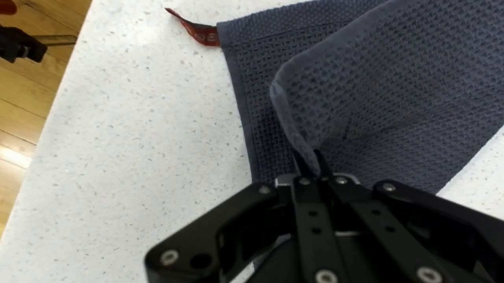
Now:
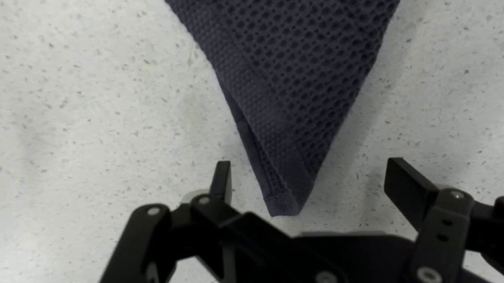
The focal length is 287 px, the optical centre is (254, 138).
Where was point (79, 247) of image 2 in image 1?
out of view
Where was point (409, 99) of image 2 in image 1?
out of view
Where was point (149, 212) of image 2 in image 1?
on the gripper
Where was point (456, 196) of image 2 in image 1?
on the gripper
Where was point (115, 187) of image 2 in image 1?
out of view
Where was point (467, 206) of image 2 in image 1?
on the gripper
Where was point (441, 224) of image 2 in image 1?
on the gripper
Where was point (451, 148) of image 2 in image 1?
out of view
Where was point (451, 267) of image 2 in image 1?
on the gripper
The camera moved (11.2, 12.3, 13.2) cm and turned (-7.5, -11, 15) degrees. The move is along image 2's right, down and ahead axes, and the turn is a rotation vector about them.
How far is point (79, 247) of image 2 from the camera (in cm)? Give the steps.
Same point in image 1: out of view, so can't triangulate
Depth ~ 22.2 cm
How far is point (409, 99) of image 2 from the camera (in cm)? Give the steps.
Same point in image 1: out of view, so can't triangulate
Depth ~ 17.0 cm
